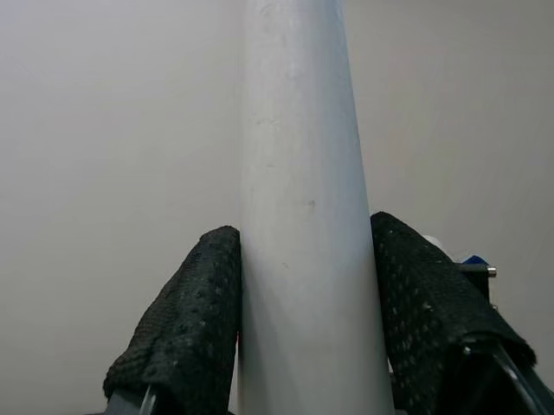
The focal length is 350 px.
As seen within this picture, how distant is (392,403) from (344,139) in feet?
0.20

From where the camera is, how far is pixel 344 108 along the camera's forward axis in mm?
93

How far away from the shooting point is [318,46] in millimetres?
93

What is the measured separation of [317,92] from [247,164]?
26mm

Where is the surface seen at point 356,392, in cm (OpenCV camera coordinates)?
(1.6, 3.9, 7.3)

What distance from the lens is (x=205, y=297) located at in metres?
0.07

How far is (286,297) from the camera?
0.08 metres

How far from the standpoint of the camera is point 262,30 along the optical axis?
0.317 ft

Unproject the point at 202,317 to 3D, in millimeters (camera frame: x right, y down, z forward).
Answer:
(-13, 19, 61)

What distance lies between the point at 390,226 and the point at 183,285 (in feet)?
0.17

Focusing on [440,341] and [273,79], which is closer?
[440,341]

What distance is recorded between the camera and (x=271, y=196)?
0.09 m

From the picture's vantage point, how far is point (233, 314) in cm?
7.6

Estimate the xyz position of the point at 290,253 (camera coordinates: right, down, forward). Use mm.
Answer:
(3, 11, 80)

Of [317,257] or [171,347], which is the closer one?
[171,347]

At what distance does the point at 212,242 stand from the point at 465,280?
53mm

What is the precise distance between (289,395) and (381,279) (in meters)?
0.03

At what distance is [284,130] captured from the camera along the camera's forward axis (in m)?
0.09

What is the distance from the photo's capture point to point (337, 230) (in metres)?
0.08

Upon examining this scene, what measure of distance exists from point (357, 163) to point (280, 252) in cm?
3.1
